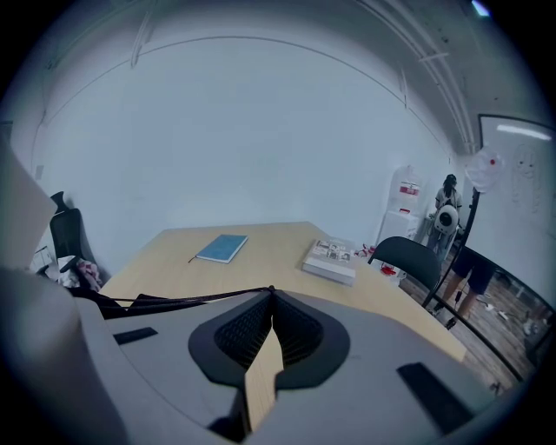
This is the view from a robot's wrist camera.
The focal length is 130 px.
range delta the point at <364, 244> minus the point at <308, 171>	35.1 cm.
range delta the point at <384, 142> minus the point at <185, 221>	15.1 cm.
range delta the point at <294, 149> minus the point at <195, 149>	13.7 cm.
